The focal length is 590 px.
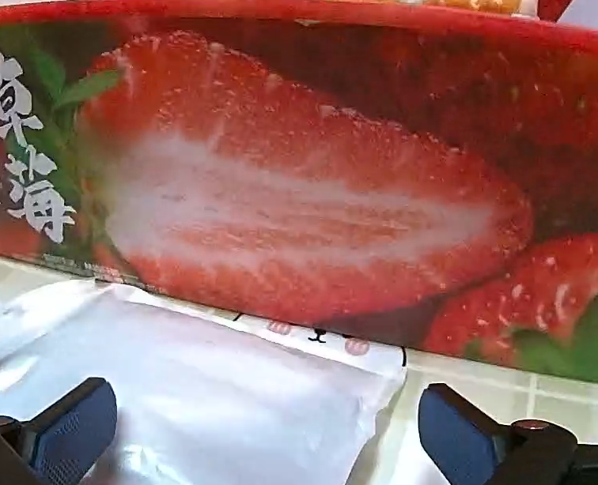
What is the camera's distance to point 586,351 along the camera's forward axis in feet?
0.623

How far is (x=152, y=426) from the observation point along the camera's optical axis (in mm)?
185

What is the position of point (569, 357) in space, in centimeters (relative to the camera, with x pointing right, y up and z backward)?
(9.8, -4.1, -19.4)

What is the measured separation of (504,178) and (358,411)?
0.309 ft

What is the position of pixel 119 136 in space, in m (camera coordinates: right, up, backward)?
(-0.061, 0.037, -0.193)

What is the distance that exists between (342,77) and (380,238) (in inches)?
2.19

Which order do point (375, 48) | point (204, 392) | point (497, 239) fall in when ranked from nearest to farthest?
point (375, 48)
point (497, 239)
point (204, 392)

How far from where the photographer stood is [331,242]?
19.5 cm

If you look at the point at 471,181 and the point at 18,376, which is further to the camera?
the point at 18,376

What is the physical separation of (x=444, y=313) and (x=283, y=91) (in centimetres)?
9.4

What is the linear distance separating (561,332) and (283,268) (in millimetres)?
101

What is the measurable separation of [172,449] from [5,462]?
110mm

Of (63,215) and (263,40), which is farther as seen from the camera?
(63,215)

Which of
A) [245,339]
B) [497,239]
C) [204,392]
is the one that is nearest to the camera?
[497,239]

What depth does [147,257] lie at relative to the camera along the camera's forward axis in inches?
9.16

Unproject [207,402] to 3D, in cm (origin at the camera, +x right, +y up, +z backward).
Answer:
(-3.1, -5.4, -19.4)

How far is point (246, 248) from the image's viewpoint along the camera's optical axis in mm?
210

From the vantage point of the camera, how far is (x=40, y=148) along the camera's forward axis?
0.692 ft

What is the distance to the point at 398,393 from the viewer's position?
20.7 cm

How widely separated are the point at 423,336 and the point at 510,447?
11.6cm

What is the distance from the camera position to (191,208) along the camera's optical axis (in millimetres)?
205

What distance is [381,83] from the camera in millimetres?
152

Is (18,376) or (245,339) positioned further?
(245,339)
